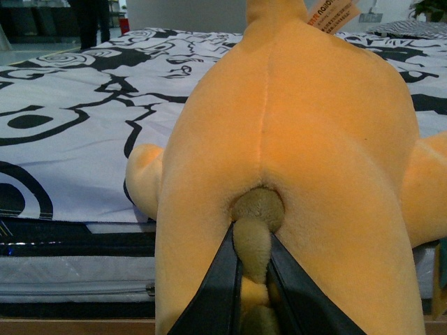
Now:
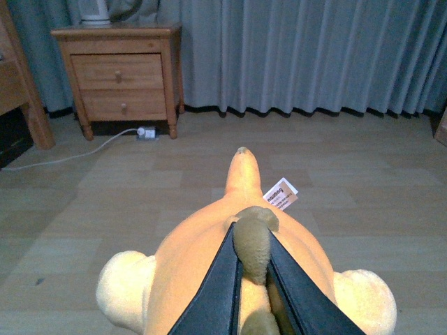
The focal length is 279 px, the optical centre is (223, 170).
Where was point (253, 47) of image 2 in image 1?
hidden
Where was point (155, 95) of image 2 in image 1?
hidden
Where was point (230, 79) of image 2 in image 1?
hidden
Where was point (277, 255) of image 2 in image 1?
on the gripper
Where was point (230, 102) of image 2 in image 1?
hidden
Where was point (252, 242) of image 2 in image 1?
moved
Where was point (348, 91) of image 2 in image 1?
hidden
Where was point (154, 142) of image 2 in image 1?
hidden
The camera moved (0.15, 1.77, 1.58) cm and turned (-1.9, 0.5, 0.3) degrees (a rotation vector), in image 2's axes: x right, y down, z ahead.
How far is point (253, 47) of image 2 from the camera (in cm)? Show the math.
In image 1: hidden, so can't triangulate
Depth by eye ≈ 143.2 cm
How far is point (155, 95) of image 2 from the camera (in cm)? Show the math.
In image 1: hidden, so can't triangulate
Depth by eye ≈ 125.6 cm
